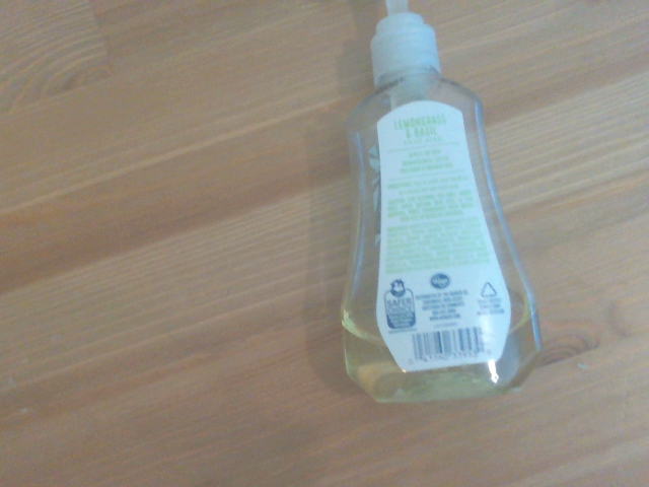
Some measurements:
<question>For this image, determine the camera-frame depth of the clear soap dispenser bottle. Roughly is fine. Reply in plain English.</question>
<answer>The clear soap dispenser bottle has a depth from the camera of 22 cm.</answer>
